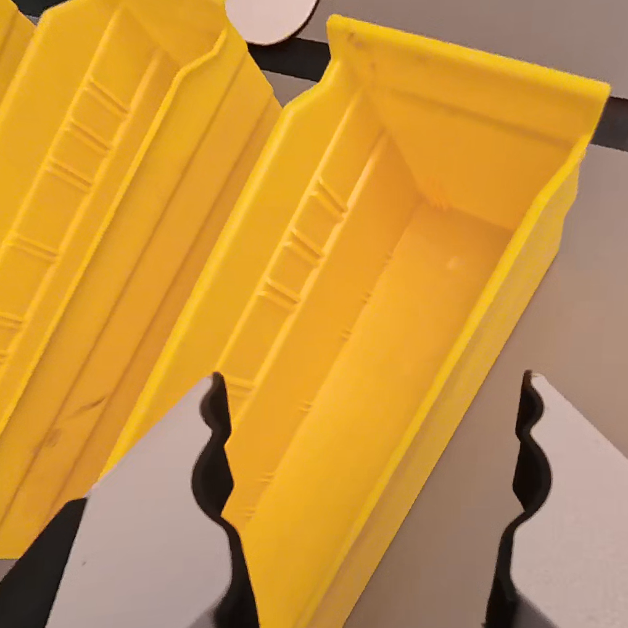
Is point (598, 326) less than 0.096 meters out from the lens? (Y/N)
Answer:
N
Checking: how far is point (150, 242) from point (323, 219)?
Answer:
approx. 0.086 meters
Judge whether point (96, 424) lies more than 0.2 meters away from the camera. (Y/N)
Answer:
Y
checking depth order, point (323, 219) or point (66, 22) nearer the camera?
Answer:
point (323, 219)
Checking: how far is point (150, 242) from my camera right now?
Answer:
approx. 0.261 meters
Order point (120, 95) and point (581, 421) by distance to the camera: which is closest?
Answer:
point (581, 421)
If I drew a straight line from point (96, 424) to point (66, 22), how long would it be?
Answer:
approx. 0.199 meters
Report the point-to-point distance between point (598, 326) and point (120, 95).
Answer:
approx. 0.285 meters
